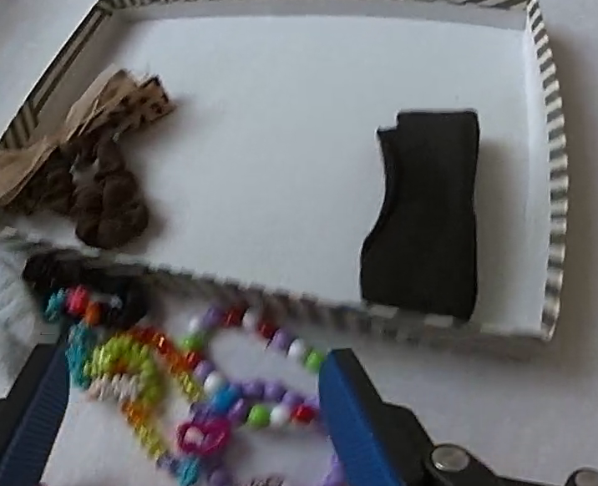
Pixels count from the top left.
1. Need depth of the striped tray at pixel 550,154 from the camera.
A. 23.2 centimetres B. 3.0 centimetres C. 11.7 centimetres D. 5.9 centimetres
A
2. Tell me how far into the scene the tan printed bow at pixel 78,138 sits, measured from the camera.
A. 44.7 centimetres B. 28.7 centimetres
B
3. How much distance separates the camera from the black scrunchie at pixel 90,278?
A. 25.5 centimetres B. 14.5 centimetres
A
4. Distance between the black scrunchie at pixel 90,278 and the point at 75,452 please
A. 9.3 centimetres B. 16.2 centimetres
A
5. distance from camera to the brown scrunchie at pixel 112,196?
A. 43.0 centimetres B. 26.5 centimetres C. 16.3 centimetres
B
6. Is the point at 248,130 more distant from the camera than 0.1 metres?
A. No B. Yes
B
